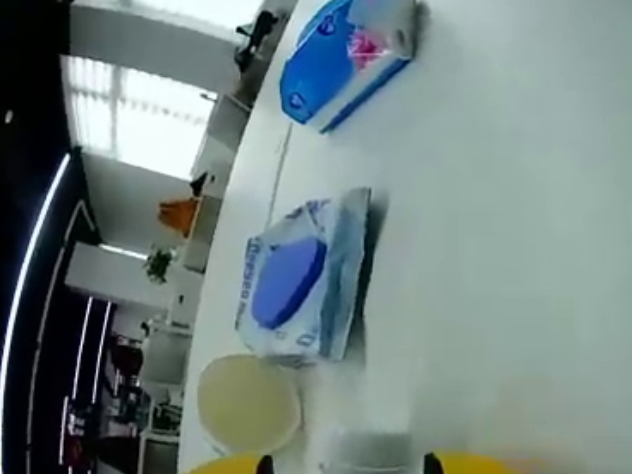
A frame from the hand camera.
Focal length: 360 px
Q: What distance separates point (172, 390) from the camera?
[A] 8ft
[B] 12ft
A: A
Q: farther from camera: point (170, 205) or point (493, 416)?
[A] point (493, 416)
[B] point (170, 205)
A: B
Q: What is the depth value of point (174, 340)?
[A] 8ft
[B] 4ft
A: A
Q: Which one's further back, point (629, 433) or point (191, 35)?
[A] point (629, 433)
[B] point (191, 35)
A: B
Q: what is distance between point (191, 35) and point (170, 205)
[A] 5ft
[B] 9ft
A: A
